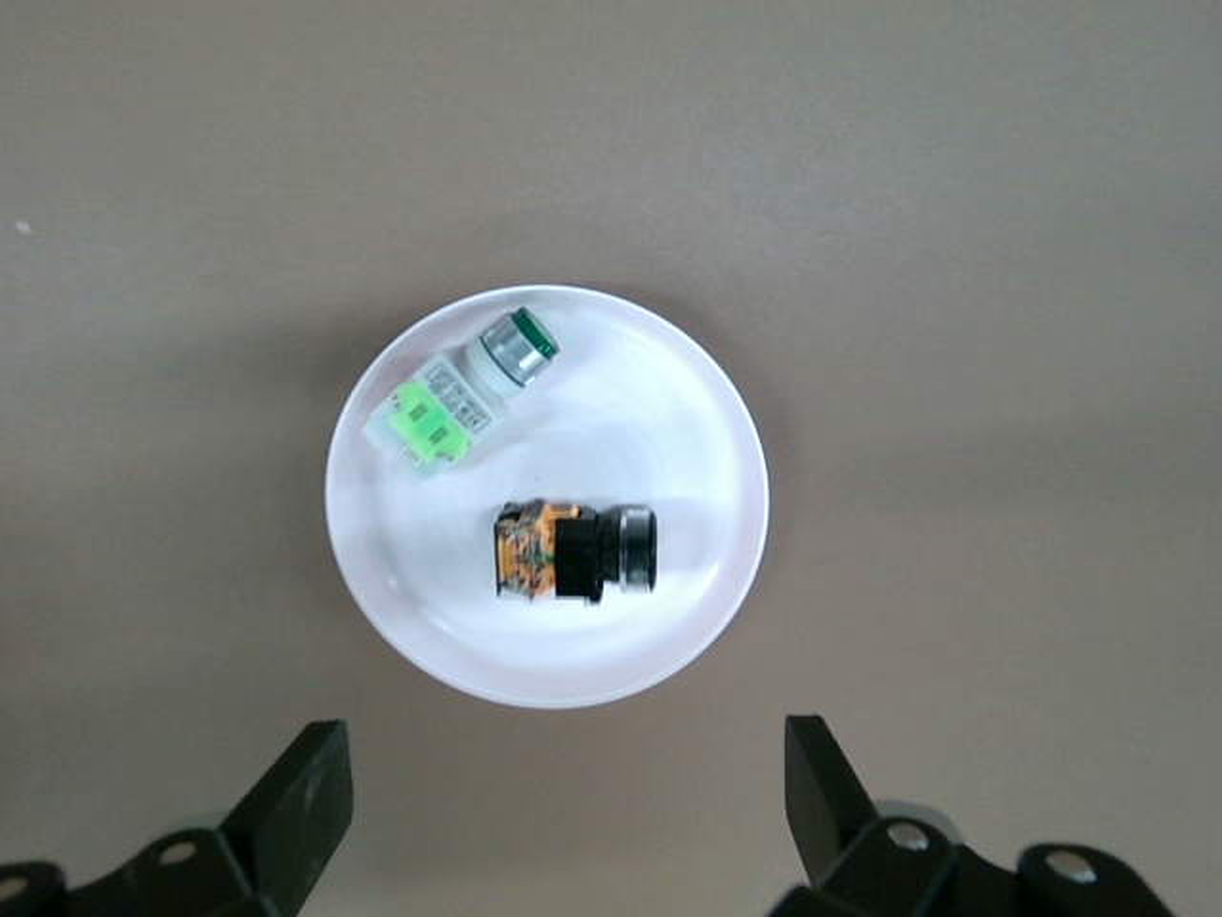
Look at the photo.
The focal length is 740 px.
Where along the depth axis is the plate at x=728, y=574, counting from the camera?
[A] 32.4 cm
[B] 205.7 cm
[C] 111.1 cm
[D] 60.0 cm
[A]
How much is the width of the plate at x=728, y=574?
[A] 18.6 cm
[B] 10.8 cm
[A]
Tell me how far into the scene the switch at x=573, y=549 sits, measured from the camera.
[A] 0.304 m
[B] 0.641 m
[A]
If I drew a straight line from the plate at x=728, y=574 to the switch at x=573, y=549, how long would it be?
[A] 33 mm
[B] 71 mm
[B]
